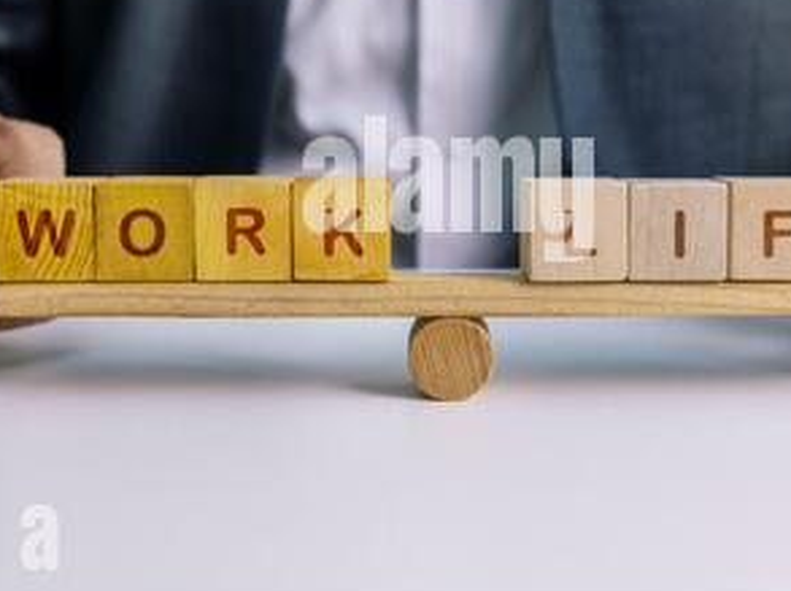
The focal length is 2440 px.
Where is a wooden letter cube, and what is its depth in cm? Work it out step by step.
Position in the image: (573, 230)
Endpoints: (522, 219), (627, 241)
Apparent span = sqrt((627 - 522)**2 + (241 - 219)**2) = 107 px
Physical span ~ 3.1 cm
Depth = focal length * physical span / apparent span = 2440 * 3.1 / 107 = 70.7 cm
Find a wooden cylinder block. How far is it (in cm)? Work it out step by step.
Position in the image: (452, 357)
Endpoints: (433, 319), (468, 398)
Apparent span = sqrt((468 - 433)**2 + (398 - 319)**2) = 86 px
Physical span ~ 2.5 cm
Depth = focal length * physical span / apparent span = 2440 * 2.5 / 86 = 70.9 cm
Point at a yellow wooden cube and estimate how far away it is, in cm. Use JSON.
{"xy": [44, 230], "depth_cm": 70.0}
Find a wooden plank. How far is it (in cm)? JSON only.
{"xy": [457, 298], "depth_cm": 70.4}
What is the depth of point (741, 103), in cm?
102.3
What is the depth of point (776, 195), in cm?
69.7
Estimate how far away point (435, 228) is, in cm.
102.3
